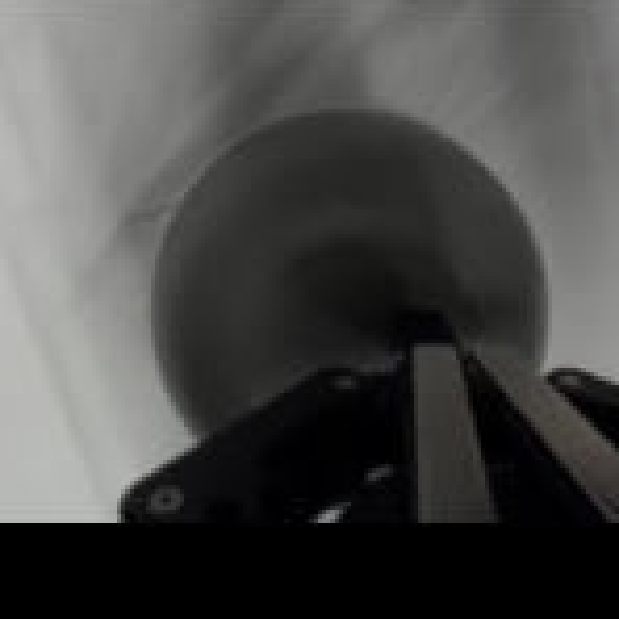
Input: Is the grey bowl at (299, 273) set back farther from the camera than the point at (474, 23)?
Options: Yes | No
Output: No
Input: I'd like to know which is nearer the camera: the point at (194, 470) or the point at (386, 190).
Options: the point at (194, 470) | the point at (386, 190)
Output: the point at (194, 470)
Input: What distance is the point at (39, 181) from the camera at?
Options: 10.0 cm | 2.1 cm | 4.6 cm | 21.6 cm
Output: 21.6 cm
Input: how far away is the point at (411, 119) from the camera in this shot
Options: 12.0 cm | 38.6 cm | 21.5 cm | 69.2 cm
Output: 21.5 cm
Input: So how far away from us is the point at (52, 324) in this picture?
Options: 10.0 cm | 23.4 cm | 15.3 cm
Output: 23.4 cm
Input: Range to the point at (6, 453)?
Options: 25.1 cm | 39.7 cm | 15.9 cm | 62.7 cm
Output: 25.1 cm
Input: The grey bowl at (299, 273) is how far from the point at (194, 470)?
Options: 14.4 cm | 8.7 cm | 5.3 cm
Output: 8.7 cm
